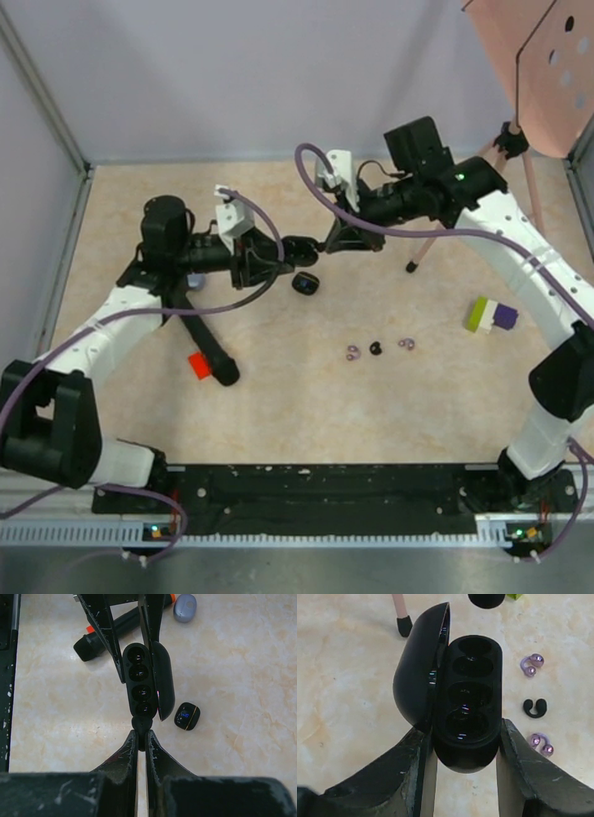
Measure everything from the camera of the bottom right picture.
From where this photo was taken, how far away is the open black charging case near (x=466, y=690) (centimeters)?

13.2 cm

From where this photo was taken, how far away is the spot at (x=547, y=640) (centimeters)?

45.9 cm

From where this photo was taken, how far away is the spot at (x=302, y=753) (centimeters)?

39.3 cm

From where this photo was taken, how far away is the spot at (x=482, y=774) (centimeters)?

37.3 cm

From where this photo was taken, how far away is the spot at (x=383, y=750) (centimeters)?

39.1 cm

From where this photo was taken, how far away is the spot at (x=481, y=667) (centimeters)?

14.1 cm

